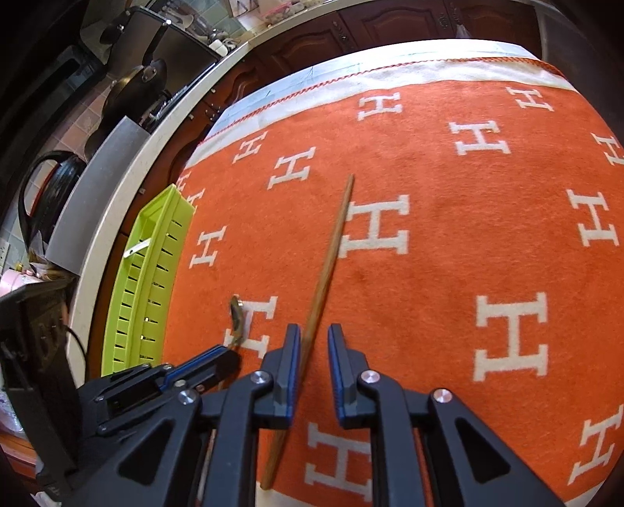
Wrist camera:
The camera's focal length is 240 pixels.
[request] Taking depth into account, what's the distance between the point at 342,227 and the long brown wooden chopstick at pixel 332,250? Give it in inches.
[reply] 0.7 in
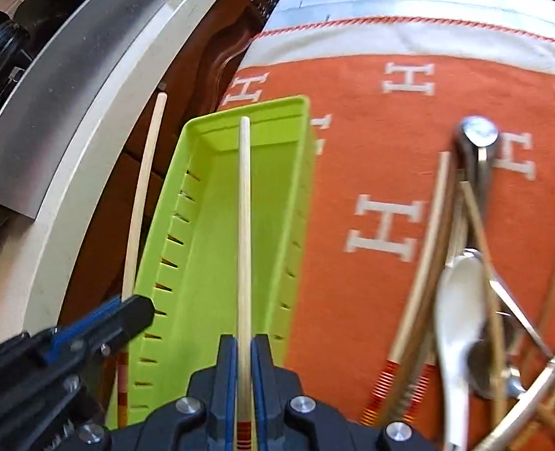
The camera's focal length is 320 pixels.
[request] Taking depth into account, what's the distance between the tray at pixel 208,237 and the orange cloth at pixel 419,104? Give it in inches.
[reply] 8.5 in
